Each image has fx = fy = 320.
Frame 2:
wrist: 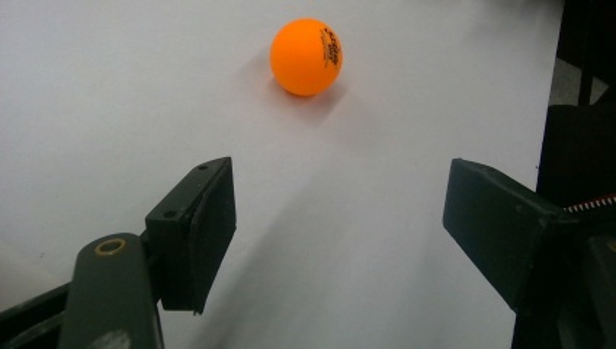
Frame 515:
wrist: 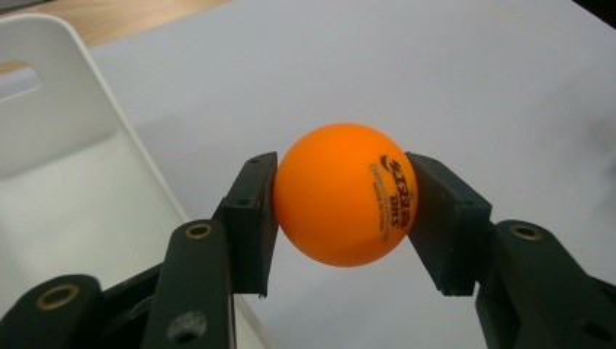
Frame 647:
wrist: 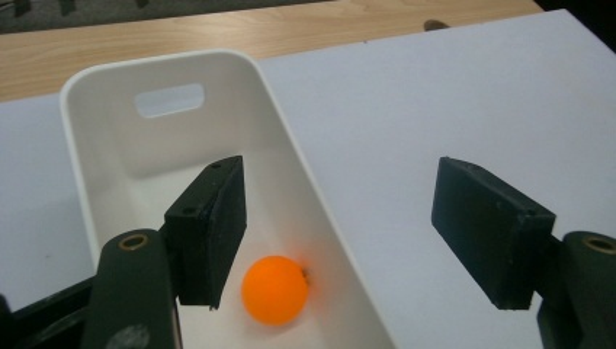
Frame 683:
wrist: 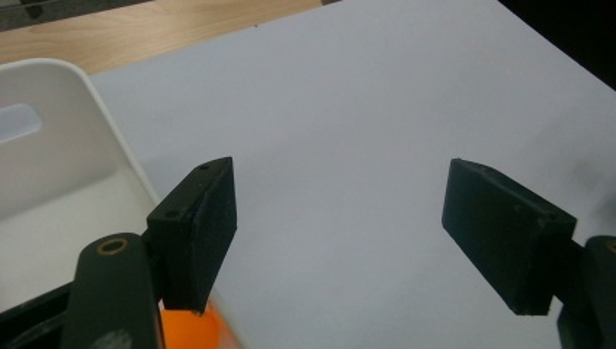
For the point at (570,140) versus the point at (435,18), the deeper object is the point at (435,18).
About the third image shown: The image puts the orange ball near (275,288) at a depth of 19.1 centimetres.
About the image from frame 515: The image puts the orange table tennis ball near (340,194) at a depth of 8.3 centimetres.
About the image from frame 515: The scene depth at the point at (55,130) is 21.3 centimetres.
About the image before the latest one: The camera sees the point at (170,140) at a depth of 21.8 centimetres.
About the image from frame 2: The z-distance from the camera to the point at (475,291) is 14.7 centimetres.
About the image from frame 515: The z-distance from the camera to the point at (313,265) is 22.4 centimetres.
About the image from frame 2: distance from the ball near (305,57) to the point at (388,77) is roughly 7.5 centimetres
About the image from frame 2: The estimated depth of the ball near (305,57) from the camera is 15.9 centimetres.
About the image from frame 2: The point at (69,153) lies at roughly 14.6 centimetres from the camera.
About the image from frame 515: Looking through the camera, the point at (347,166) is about 8.4 centimetres away.
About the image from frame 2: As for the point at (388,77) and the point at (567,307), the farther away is the point at (388,77).
